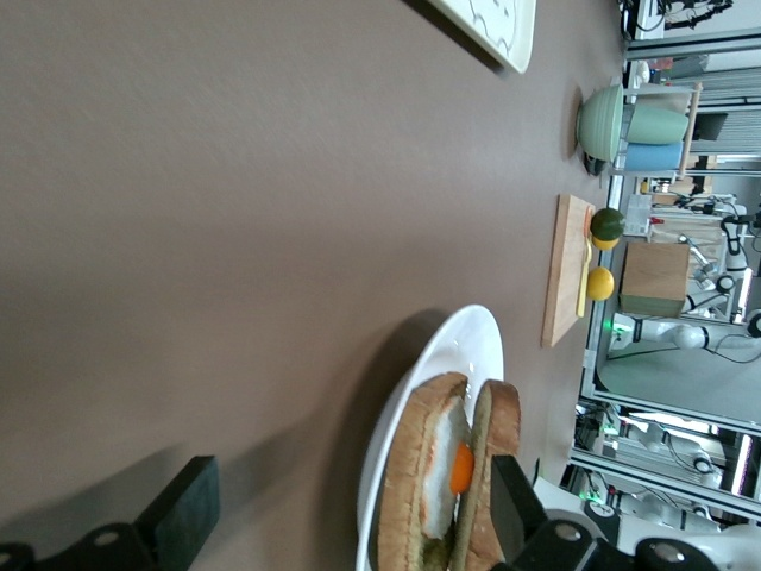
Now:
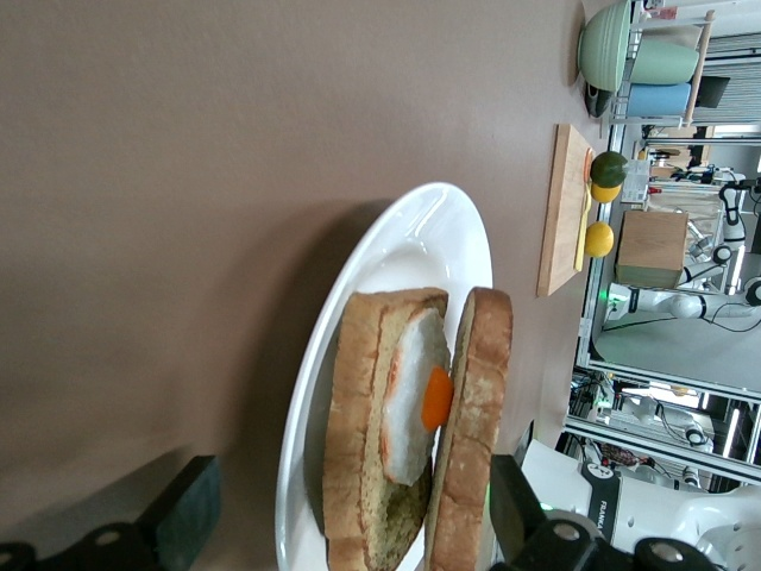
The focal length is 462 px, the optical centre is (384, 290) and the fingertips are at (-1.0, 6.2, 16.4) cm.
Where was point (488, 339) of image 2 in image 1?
[502, 431]
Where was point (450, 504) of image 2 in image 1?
[474, 558]
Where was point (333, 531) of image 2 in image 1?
out of view
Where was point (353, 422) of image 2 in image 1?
[402, 496]
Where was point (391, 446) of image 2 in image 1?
[428, 511]
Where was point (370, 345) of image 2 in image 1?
[416, 440]
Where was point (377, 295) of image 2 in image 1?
[420, 400]
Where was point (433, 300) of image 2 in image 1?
[457, 388]
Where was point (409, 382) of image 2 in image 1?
[441, 460]
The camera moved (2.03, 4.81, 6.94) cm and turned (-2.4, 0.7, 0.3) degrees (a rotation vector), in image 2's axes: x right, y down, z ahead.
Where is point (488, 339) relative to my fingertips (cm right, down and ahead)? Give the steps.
Match in image 1: (502, 431)
Lens distortion: small
With the camera's turn undone = (502, 431) rotated by (2.4, -0.7, -0.3) degrees = (495, 409)
Shift in y = 409 - 339 = 70 px
Pixels from centre = 409 - 290 = 119 px
Depth = (focal length · move down - pixels from centre · move ahead) / shift = (462 · 4.81 - 119 · 6.94) / 70 = (2222.22 - 825.86) / 70 = 1396.36 / 70 = 19.9 cm
Right of the camera = (x - centre x) · depth / focal length = (488 - 384) · 19.9 / 462 = 4.5 cm
Down from the camera = (y - centre y) · depth / focal length = (339 - 290) · 19.9 / 462 = 2.1 cm
Offset = (right, down, depth) - fingertips = (4.5, 2.1, 19.9) - (-1.0, 6.2, 16.4) = (5.5, -4.1, 3.5) cm
Between the fingers? no
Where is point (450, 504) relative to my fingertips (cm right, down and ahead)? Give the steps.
Match in image 1: (474, 558)
Lens distortion: small
With the camera's turn undone = (474, 558) rotated by (2.4, -0.7, -0.3) degrees = (467, 532)
Shift in y = 532 - 504 = 28 px
Pixels from centre = 532 - 290 = 242 px
Depth = (focal length · move down - pixels from centre · move ahead) / shift = (462 · 4.81 - 242 · 6.94) / 28 = (2222.22 - 1679.48) / 28 = 542.74 / 28 = 19.4 cm
Right of the camera = (x - centre x) · depth / focal length = (450 - 384) · 19.4 / 462 = 2.8 cm
Down from the camera = (y - centre y) · depth / focal length = (504 - 290) · 19.4 / 462 = 9.0 cm
Offset = (right, down, depth) - fingertips = (2.8, 9.0, 19.4) - (-1.0, 6.2, 16.4) = (3.8, 2.8, 3.0) cm
Between the fingers? no
